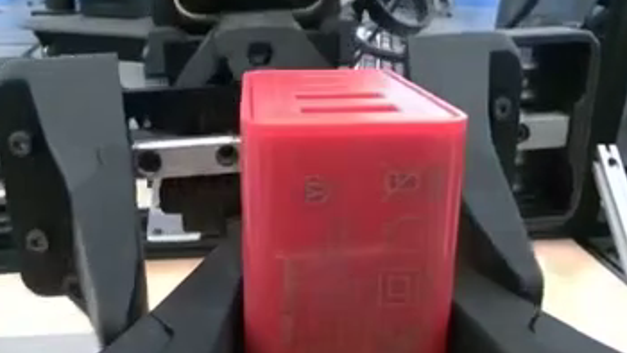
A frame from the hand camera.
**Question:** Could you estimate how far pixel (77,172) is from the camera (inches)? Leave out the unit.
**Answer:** 4.2

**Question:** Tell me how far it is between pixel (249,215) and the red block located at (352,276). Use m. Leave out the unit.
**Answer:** 0.014

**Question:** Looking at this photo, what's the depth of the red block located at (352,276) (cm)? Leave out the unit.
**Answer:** 7.0

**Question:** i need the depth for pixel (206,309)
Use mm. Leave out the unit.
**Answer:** 76

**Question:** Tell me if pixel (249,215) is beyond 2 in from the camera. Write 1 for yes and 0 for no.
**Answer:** 1

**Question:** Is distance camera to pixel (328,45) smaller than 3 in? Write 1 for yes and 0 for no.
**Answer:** 0

